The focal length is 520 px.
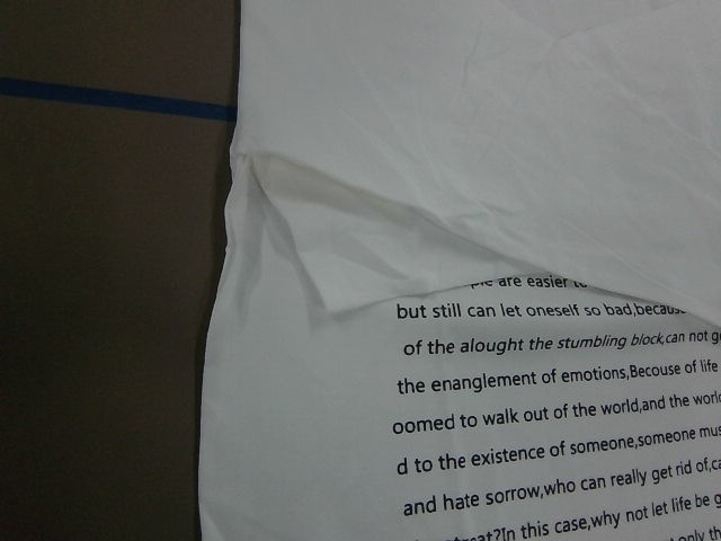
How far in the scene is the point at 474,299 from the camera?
0.333m

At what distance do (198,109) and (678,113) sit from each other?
369 millimetres

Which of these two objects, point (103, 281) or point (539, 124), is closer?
point (103, 281)

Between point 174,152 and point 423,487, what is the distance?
9.40 inches

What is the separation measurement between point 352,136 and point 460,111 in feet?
0.268

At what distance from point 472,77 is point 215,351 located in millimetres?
252

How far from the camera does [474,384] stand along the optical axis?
324mm

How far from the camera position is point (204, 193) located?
298 millimetres

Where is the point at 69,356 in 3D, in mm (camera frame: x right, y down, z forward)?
(-147, 42, 264)

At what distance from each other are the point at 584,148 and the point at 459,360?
0.187m

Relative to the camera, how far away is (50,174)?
0.276 metres

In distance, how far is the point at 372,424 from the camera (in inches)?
11.84

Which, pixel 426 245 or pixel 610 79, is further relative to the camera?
pixel 610 79

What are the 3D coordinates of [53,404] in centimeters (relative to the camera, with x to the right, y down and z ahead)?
(-15.2, 6.4, 25.8)

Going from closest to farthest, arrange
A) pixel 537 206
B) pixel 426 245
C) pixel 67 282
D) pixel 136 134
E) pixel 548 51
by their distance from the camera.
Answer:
pixel 67 282
pixel 136 134
pixel 426 245
pixel 537 206
pixel 548 51

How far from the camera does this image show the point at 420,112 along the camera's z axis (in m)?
0.349

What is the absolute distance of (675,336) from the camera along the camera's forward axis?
1.235 ft

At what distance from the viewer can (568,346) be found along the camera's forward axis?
1.143 feet

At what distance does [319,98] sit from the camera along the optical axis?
32.9cm

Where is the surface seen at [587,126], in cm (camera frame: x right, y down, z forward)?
(16.8, -10.9, 38.8)

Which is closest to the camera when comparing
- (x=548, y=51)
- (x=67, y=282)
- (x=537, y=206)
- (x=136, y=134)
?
(x=67, y=282)

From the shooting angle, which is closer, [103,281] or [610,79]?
[103,281]

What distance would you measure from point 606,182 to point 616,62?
0.104 meters
